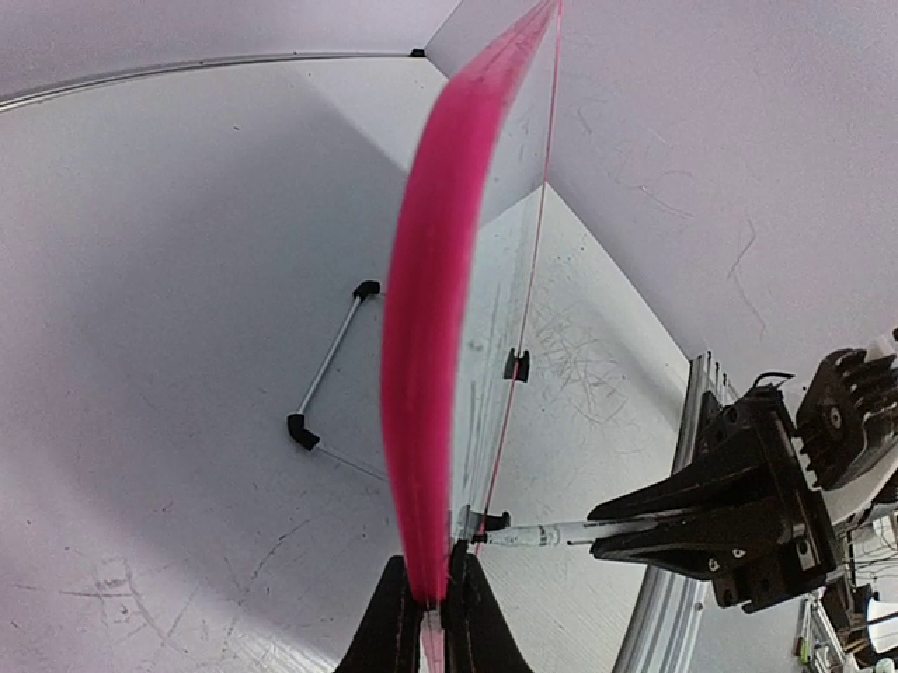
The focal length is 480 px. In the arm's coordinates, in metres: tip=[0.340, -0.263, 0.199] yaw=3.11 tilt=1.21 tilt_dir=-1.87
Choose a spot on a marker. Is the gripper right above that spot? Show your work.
Marker: at (568, 533)
Spot straight below the gripper: (240, 605)
Gap right in the picture ≈ 0.088 m
Gap up in the picture ≈ 0.027 m
Picture right, in the arm's axes = (cos(yaw), sin(yaw)) = (cos(3.11), sin(3.11)) = (-1.000, 0.032)
Picture up, in the arm's axes = (-sin(yaw), cos(yaw)) = (-0.032, -1.000)
Move = gap right * picture right + gap up * picture up = 0.088 * (-1.000, 0.032) + 0.027 * (-0.032, -1.000) = (-0.089, -0.024) m
Goal = tip + move = (0.340, -0.263) + (-0.089, -0.024) = (0.251, -0.287) m
Distance to move = sqrt((-0.089)^2 + (-0.024)^2) = 0.092 m
Lined up (within 0.02 m)? 0.092 >= 0.02, so no
